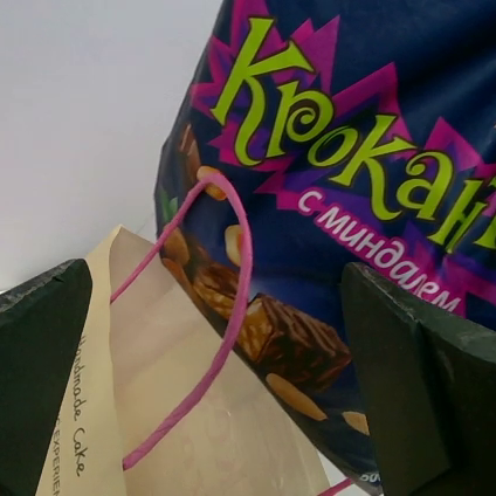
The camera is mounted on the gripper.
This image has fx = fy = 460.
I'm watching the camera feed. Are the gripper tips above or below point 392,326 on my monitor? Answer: above
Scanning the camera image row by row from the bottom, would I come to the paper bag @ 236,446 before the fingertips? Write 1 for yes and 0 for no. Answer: 1
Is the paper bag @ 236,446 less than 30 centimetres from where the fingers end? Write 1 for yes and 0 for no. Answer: 1
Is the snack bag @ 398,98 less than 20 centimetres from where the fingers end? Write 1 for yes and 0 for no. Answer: 1
